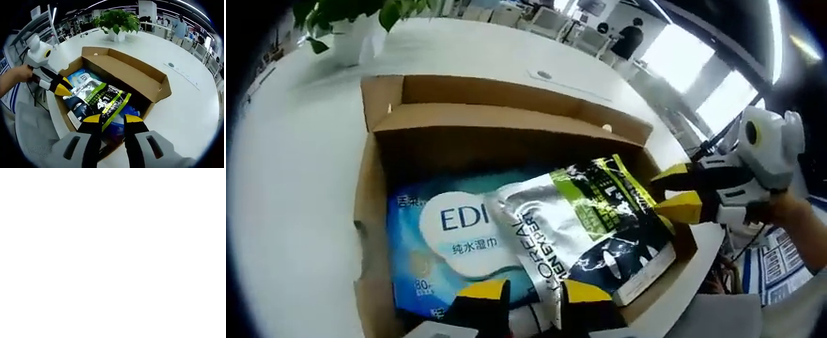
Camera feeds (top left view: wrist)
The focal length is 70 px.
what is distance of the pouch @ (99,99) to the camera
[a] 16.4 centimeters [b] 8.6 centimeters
a
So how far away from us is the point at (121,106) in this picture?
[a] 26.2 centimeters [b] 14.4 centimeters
b
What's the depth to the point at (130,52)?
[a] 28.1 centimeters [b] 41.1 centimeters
b
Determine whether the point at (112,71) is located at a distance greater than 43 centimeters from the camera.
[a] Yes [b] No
b
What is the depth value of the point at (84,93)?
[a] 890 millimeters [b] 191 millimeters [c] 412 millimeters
b
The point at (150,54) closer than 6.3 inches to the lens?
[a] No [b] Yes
a
